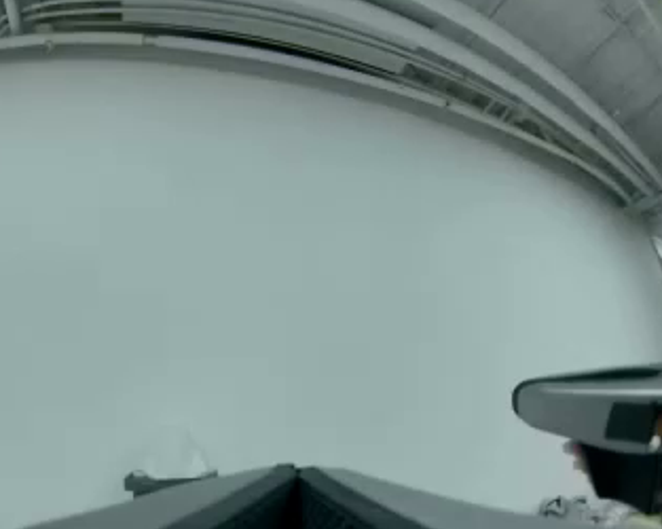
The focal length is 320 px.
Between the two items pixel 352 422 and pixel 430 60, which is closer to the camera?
pixel 352 422

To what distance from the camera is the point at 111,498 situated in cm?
43.8

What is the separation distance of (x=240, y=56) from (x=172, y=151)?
53.1 centimetres

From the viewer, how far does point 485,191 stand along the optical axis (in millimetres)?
1448

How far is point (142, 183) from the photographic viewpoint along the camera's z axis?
2.598 ft

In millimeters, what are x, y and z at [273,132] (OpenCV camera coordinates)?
(-190, -459, 1066)

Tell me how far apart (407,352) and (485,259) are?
1.923ft

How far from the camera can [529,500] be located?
80.4 centimetres

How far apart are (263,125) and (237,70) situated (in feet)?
1.092

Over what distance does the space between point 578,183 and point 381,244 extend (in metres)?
2.179

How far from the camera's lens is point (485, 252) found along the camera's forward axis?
1229 mm

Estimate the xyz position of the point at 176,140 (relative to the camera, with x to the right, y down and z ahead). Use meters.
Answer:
(-0.464, -0.392, 0.900)

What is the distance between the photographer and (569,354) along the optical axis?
3.966 ft

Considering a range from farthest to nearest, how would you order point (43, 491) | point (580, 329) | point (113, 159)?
point (580, 329), point (113, 159), point (43, 491)

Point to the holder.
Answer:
(163, 481)

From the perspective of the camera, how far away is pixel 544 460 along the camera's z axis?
902 millimetres

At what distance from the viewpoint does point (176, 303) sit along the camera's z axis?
2.243 ft

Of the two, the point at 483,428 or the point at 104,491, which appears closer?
the point at 104,491
